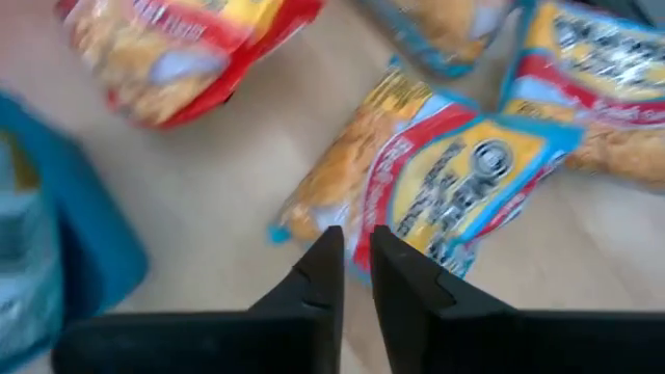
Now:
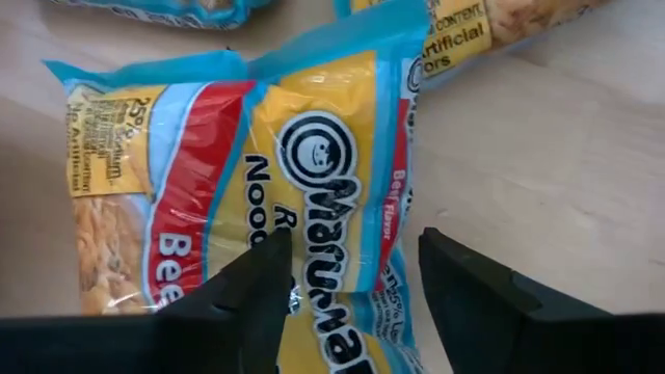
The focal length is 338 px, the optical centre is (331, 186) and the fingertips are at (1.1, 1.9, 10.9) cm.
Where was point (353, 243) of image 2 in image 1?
[472, 215]
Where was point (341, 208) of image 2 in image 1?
[479, 193]
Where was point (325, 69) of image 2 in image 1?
[518, 131]
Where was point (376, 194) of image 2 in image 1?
[501, 198]
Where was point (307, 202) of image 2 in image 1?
[467, 177]
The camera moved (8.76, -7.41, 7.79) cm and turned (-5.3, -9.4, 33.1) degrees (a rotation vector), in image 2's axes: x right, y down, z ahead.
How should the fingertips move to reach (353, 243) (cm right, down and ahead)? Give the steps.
In image 1: (472, 215)
Lens distortion: small
Corrected for the turn = (472, 215) rotated by (5.3, 9.4, -33.1) degrees = (524, 80)
Disparity in x = 524 − 353 = 171 px
Pixels from centre = 524 − 331 = 193 px
Depth = (focal length × move right − pixels from centre × move ahead) ÷ disparity = (338 × 8.76 − 193 × 7.79) ÷ 171 = (2960.88 − 1503.47) ÷ 171 = 1457.41 ÷ 171 = 8.5 cm
Right of the camera = (x − centre x) × depth ÷ focal length = (353 − 331) × 8.5 ÷ 338 = 0.6 cm
Down from the camera = (y − centre y) × depth ÷ focal length = (243 − 186) × 8.5 ÷ 338 = 1.4 cm
Offset = (right, down, depth) − fingertips = (0.6, 1.4, 8.5) − (1.1, 1.9, 10.9) = (-0.5, -0.5, -2.4) cm
Would closing now pinch that exact spot? maybe
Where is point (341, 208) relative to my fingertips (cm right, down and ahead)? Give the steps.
In image 1: (479, 193)
Lens distortion: small
Corrected for the turn = (479, 193) rotated by (5.3, 9.4, -33.1) degrees = (518, 55)
Disparity in x = 518 − 341 = 177 px
Pixels from centre = 518 − 331 = 187 px
Depth = (focal length × move right − pixels from centre × move ahead) ÷ disparity = (338 × 8.76 − 187 × 7.79) ÷ 177 = (2960.88 − 1456.73) ÷ 177 = 1504.15 ÷ 177 = 8.5 cm
Right of the camera = (x − centre x) × depth ÷ focal length = (341 − 331) × 8.5 ÷ 338 = 0.3 cm
Down from the camera = (y − centre y) × depth ÷ focal length = (208 − 186) × 8.5 ÷ 338 = 0.6 cm
Offset = (right, down, depth) − fingertips = (0.3, 0.6, 8.5) − (1.1, 1.9, 10.9) = (-0.8, -1.3, -2.4) cm
Would closing now pinch that exact spot? no
